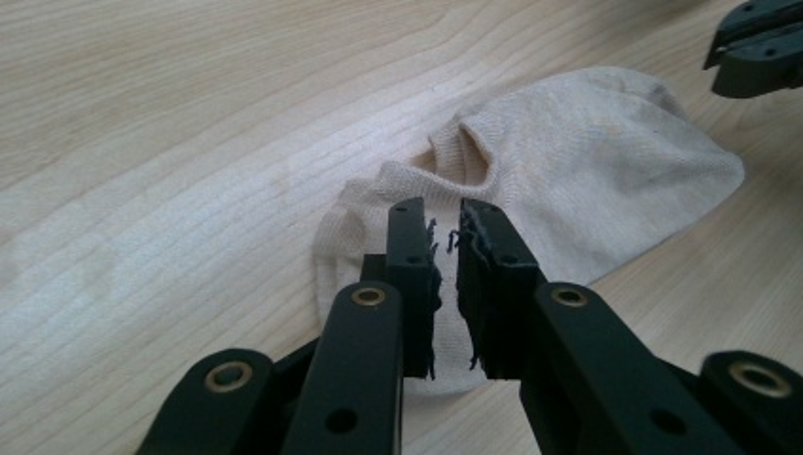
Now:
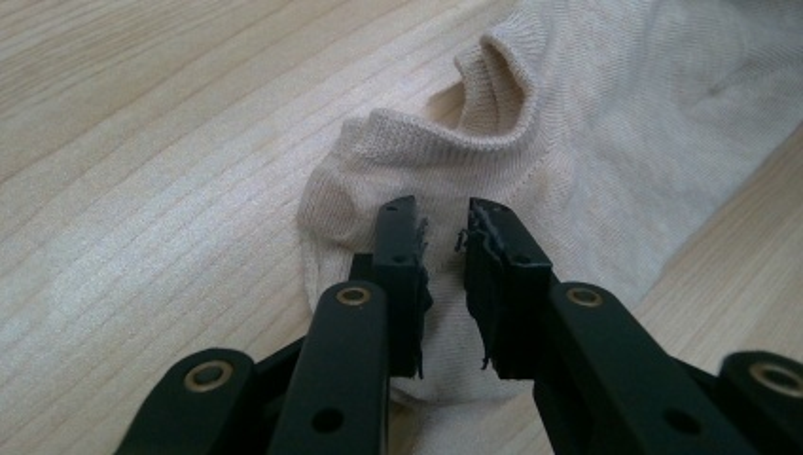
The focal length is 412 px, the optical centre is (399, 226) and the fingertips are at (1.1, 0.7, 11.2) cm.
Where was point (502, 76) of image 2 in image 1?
[471, 151]
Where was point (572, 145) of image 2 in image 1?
[522, 205]
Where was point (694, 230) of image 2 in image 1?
[595, 278]
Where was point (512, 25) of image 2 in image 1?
[480, 119]
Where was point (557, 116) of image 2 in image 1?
[512, 183]
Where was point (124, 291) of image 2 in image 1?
[165, 279]
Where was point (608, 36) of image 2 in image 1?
[556, 133]
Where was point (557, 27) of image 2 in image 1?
[516, 123]
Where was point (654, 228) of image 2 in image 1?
[565, 271]
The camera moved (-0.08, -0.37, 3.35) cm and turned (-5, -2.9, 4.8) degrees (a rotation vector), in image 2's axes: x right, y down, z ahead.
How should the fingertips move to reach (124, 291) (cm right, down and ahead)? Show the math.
In image 1: (165, 279)
Lens distortion: small
Without the rotation = (165, 279) rotated by (5, 2.9, -4.8) degrees = (197, 260)
Disparity in x = 197 - 124 = 73 px
Pixels from centre = 197 - 399 = -202 px
Depth = (focal length * move right - pixels from centre * move ahead) / disparity = (412 * (-0.08) - (-202) * 3.35) / 73 = (-32.96 - (-676.7)) / 73 = 643.74 / 73 = 8.8 cm
Right of the camera = (x - centre x) * depth / focal length = (124 - 399) * 8.8 / 412 = -5.9 cm
Down from the camera = (y - centre y) * depth / focal length = (291 - 226) * 8.8 / 412 = 1.4 cm
Offset = (right, down, depth) - fingertips = (-5.9, 1.4, 8.8) - (1.1, 0.7, 11.2) = (-7.0, 0.7, -2.4) cm
Would the fingertips close on that exact spot? no
